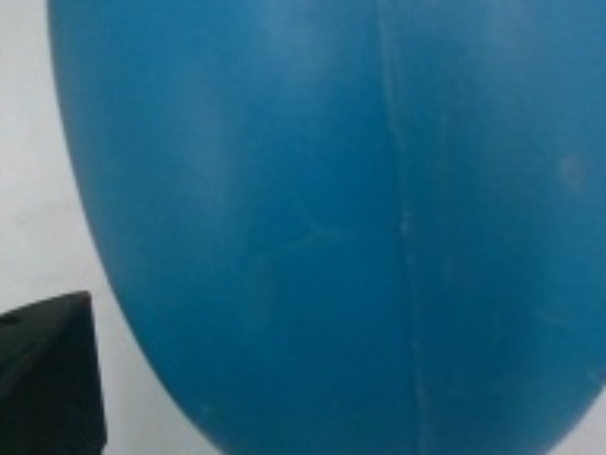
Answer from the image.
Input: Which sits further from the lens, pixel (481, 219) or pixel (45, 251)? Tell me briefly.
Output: Farther: pixel (45, 251)
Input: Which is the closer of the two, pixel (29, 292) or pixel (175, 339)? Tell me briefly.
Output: Closer: pixel (175, 339)
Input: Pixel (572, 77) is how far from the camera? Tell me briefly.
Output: It's about 0.05 m away.
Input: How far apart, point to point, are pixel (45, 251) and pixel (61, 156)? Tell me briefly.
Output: approx 0.04 m
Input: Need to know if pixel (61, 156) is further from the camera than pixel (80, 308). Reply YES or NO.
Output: YES
